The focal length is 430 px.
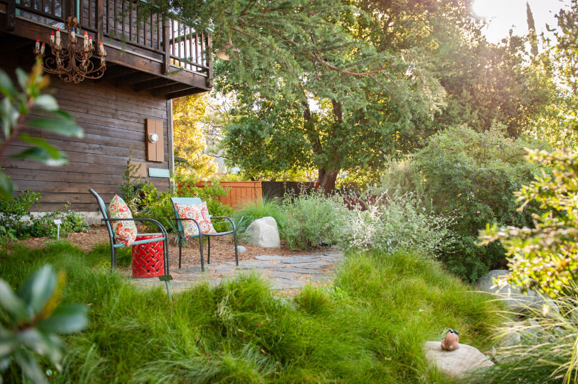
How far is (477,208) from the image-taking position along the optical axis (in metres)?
5.92

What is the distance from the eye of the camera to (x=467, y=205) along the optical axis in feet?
19.9

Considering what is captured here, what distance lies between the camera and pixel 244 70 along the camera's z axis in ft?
14.1

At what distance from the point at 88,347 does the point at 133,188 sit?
7.46 m

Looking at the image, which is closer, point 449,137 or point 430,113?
point 449,137

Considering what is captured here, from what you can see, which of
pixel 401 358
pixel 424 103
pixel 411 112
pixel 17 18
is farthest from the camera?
pixel 411 112

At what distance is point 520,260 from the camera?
2001mm

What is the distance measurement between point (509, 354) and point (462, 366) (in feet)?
1.18

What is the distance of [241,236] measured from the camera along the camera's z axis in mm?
7638

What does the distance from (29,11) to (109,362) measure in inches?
261

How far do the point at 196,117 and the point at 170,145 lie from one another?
34.4 feet

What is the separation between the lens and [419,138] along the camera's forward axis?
1260 cm

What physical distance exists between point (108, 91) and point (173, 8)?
5.69 metres

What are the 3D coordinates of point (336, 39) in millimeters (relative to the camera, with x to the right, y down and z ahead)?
(529, -1702, 4784)

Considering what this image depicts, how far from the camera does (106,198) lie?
9.05 meters

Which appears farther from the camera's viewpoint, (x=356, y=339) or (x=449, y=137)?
(x=449, y=137)

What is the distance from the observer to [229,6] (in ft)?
13.3

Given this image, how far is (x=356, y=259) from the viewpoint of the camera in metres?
4.66

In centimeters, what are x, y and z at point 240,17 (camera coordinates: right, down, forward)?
(-49, -175, 433)

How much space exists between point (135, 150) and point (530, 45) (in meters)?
12.4

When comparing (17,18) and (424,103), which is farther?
(17,18)

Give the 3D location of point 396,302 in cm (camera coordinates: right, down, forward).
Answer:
(99, 101, 390)

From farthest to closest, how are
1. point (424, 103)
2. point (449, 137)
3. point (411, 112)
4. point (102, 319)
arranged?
point (411, 112) > point (449, 137) > point (424, 103) > point (102, 319)
